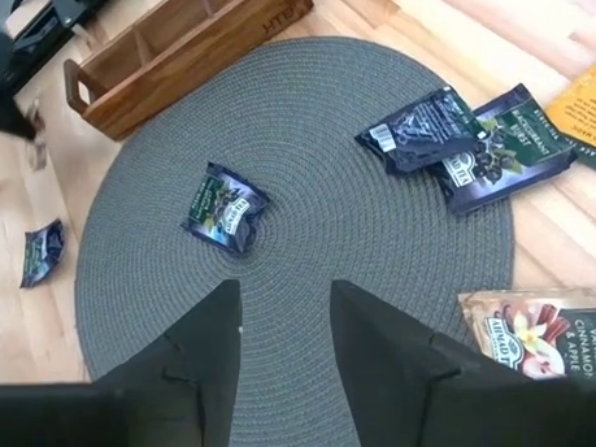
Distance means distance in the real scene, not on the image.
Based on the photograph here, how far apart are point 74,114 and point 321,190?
1.123ft

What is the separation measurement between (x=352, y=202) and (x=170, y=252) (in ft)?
0.536

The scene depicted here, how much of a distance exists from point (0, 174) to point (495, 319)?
57.0cm

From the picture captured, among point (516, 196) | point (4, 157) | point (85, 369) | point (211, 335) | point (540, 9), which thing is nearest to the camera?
point (211, 335)

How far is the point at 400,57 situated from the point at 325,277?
0.182 meters

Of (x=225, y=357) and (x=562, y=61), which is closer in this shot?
(x=225, y=357)

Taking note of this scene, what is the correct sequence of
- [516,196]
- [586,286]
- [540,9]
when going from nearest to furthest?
[586,286]
[516,196]
[540,9]

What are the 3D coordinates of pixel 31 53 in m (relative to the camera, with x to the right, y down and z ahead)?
(-0.359, -0.230, 0.529)

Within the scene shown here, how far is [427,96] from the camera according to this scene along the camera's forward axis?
1.034 feet

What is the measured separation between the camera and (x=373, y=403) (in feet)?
0.269

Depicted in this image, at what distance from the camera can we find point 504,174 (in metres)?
0.274

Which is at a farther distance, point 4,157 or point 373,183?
point 4,157

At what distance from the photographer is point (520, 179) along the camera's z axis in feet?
0.889

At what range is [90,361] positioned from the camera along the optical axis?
0.356 metres

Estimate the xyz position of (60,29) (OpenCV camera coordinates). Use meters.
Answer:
(-0.317, -0.260, 0.527)

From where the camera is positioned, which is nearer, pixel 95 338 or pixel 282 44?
pixel 95 338

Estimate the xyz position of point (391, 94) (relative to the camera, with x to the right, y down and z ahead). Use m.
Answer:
(0.071, -0.099, 0.333)

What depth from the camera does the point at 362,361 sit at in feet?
0.283

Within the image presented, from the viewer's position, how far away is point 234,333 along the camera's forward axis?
8.2 cm

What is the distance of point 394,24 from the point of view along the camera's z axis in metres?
0.355

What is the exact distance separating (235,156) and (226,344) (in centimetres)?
30.9

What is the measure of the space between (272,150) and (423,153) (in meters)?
0.127

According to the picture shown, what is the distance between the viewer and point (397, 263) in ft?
0.949
